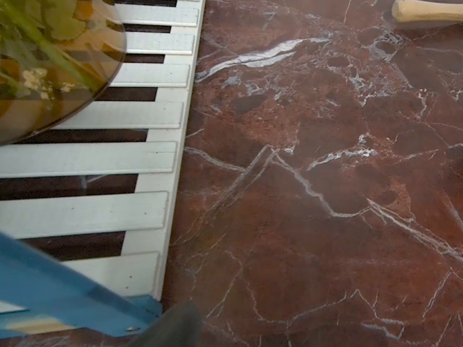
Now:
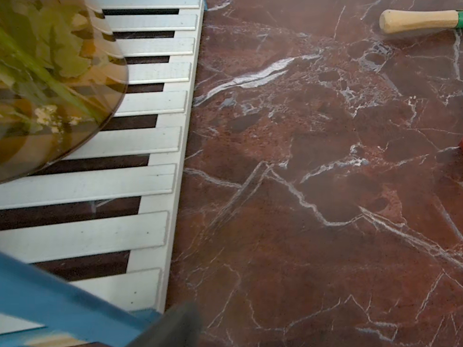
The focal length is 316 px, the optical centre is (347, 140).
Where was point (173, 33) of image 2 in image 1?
[175, 2]
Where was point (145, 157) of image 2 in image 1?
[142, 132]
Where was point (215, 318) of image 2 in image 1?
[215, 307]
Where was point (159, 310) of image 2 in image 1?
[156, 297]
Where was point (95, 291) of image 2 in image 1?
[89, 274]
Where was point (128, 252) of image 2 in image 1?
[123, 233]
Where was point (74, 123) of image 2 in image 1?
[66, 90]
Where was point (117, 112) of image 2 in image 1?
[113, 81]
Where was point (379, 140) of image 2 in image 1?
[388, 131]
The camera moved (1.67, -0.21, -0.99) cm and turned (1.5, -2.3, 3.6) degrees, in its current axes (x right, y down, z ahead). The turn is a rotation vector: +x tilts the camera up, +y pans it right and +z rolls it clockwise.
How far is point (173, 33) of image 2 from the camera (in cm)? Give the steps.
Same point in image 1: (175, 2)
Lens distortion: small, but non-square pixels can throw off triangulation
Depth by eye ≈ 28.4 cm
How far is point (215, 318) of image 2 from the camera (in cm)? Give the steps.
Same point in image 1: (215, 307)
Lens distortion: small, but non-square pixels can throw off triangulation
Depth by eye ≈ 18.1 cm
